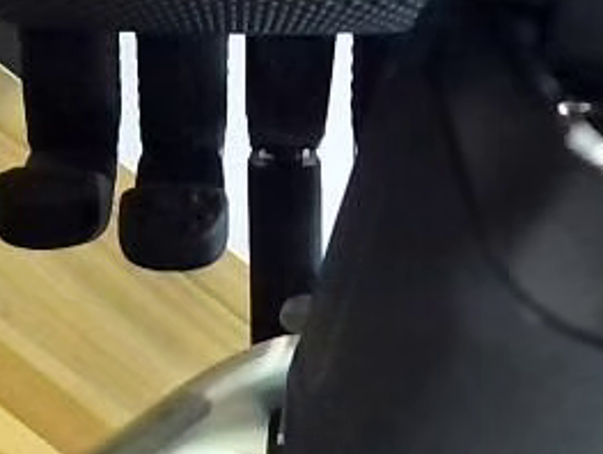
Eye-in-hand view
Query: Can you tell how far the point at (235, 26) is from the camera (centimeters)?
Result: 7.4
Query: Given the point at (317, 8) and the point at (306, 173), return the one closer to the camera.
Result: point at (317, 8)
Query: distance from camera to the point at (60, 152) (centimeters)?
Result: 13.1
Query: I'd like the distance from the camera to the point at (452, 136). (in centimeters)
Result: 5.4
